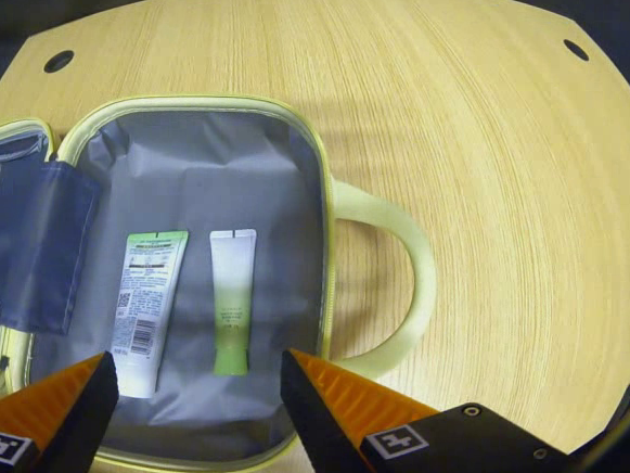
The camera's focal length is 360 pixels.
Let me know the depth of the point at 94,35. 37.8 centimeters from the camera.
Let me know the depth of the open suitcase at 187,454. 19.6 centimeters from the camera.
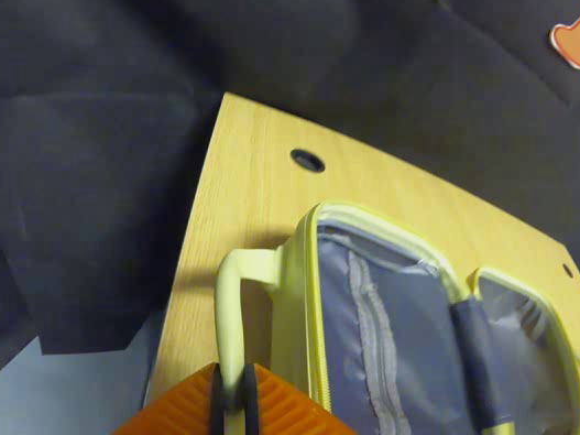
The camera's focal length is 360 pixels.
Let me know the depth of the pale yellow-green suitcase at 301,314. 21.7 centimeters from the camera.
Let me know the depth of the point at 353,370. 24.7 centimeters from the camera.
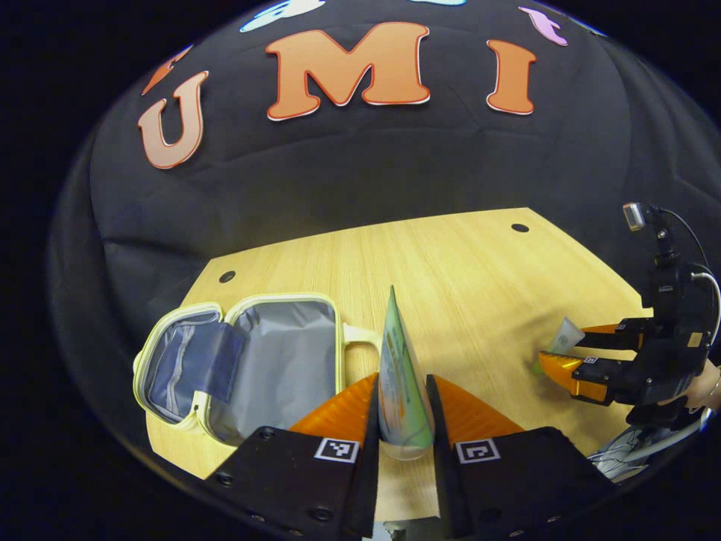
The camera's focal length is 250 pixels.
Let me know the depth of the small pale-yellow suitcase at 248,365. 36.4 centimeters from the camera.
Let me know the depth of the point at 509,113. 43.0 centimeters from the camera.
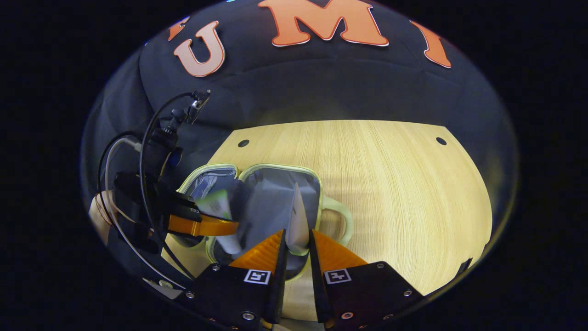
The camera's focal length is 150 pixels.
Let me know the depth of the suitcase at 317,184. 31.8 centimeters from the camera.
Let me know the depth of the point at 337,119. 57.8 centimeters from the camera.
